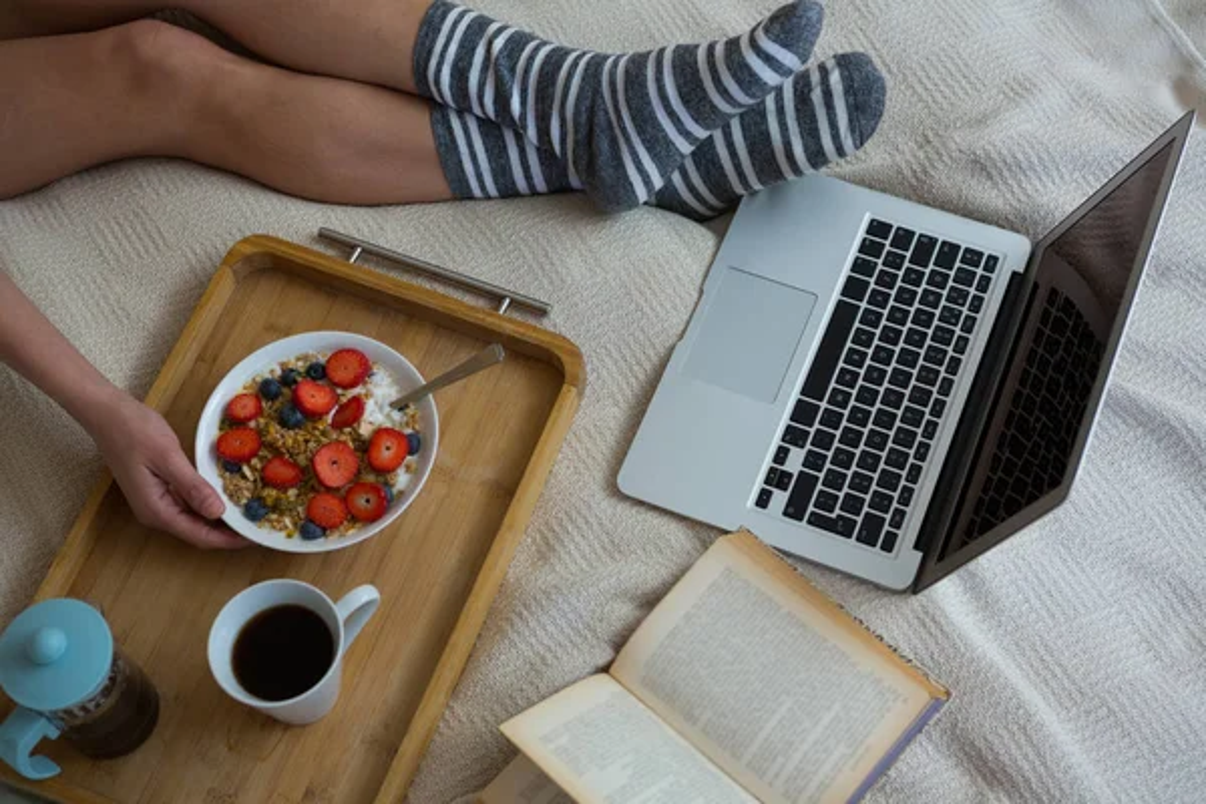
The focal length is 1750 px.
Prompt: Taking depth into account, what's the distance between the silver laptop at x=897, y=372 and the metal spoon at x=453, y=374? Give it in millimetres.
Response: roughly 346 mm

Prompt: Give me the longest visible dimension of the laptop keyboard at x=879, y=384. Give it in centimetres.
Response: roughly 24 cm

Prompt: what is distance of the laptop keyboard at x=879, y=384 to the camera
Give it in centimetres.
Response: roughly 135 cm

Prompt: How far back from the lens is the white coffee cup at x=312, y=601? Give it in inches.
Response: roughly 46 in

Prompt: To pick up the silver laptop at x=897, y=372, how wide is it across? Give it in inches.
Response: roughly 12 in

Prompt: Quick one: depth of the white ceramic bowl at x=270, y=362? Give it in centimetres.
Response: roughly 130 cm

